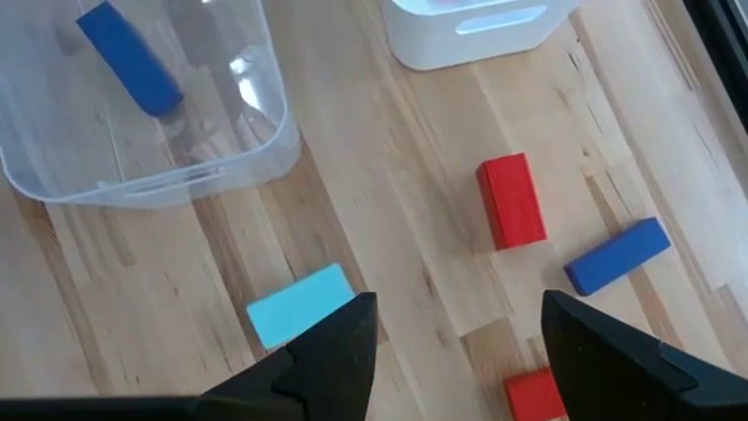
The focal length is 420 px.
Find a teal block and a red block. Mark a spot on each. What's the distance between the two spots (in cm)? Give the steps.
Teal block: at (293, 308), depth ≈ 26.0 cm
Red block: at (504, 180), depth ≈ 28.0 cm
Gap in the image plane ≈ 15.7 cm
Depth gap = 28.0 - 26.0 = 2.0 cm
Total distance = sqrt(gap in the image plane^2 + depth gap^2) = sqrt(15.7^2 + 2.0^2) = 15.8 cm
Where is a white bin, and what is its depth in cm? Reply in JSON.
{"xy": [91, 151], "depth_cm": 28.5}
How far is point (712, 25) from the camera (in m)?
0.330
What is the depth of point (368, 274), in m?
0.295
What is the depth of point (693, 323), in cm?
31.5
